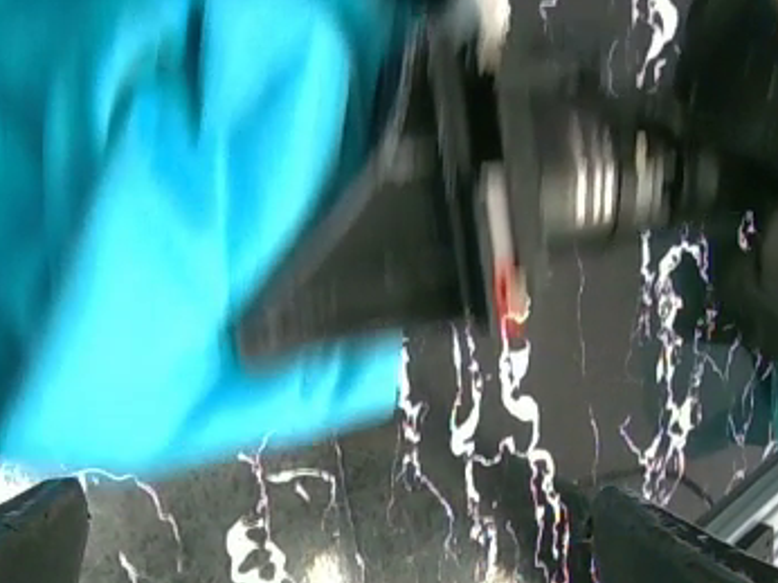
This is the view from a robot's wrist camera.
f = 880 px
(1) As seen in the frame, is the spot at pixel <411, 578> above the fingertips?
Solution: No.
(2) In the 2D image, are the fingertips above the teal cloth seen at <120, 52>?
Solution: No.
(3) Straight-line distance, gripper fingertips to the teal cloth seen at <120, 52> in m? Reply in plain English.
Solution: 0.158 meters.
